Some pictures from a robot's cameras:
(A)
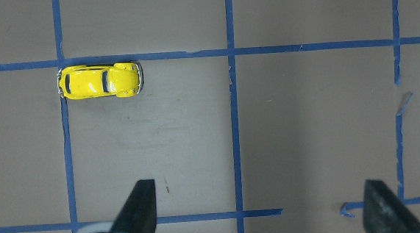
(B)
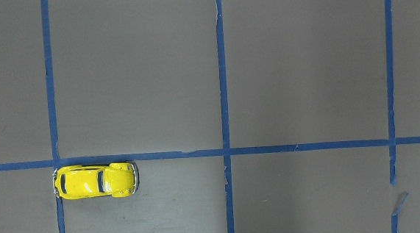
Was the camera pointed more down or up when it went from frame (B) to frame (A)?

Down

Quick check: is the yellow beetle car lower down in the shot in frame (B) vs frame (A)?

Yes

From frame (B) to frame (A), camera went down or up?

Down

